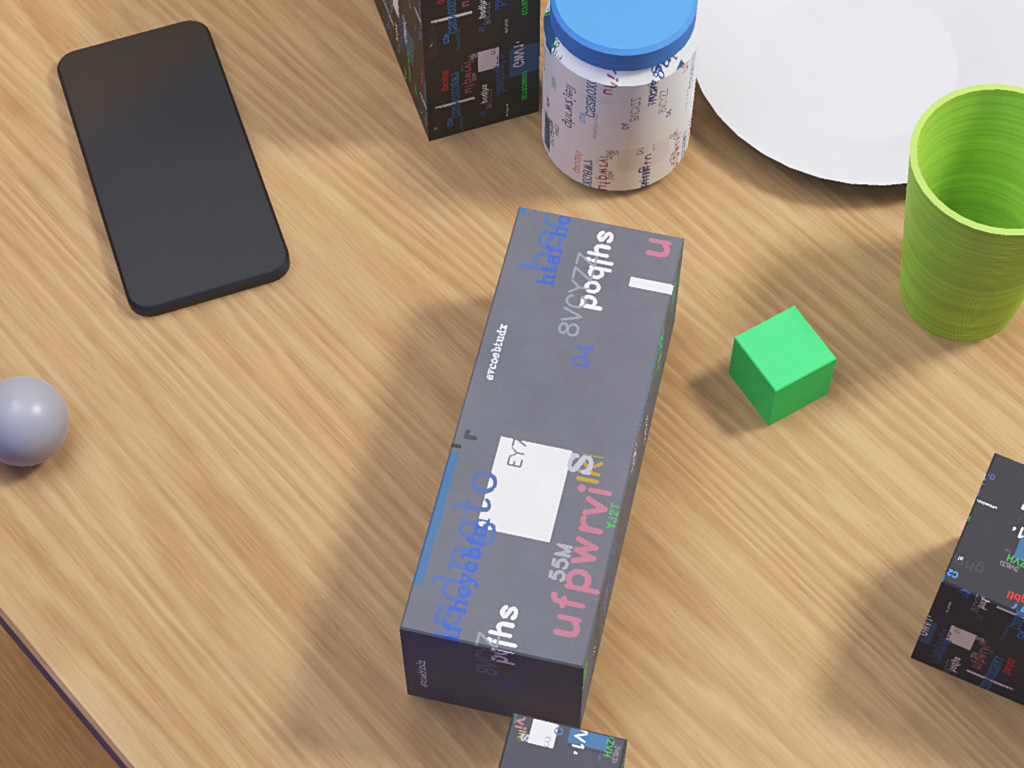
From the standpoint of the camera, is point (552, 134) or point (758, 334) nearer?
point (758, 334)

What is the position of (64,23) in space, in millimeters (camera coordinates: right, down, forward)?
(-226, -182, 1067)

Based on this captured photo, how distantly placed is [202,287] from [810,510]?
0.30 metres

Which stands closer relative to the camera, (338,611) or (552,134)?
(338,611)

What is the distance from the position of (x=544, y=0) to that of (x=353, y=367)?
23.3cm

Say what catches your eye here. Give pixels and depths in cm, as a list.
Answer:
- phone [172,169]: 101.1 cm
- cup [981,185]: 96.1 cm

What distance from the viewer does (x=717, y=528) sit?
0.92 metres

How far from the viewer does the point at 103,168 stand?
3.319 ft

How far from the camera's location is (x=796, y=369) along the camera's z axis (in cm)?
92.7

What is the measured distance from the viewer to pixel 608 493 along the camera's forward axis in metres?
0.85

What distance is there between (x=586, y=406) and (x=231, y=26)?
31.9 centimetres

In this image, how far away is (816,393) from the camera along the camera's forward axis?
0.95m

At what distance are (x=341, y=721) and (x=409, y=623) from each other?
0.08 m

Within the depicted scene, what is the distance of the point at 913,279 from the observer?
94.9 cm

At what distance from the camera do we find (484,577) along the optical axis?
32.90 inches

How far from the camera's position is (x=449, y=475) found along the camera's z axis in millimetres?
858

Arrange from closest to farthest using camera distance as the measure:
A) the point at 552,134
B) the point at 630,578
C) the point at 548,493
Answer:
the point at 548,493 < the point at 630,578 < the point at 552,134

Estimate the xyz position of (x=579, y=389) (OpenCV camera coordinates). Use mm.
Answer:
(28, 2, 878)
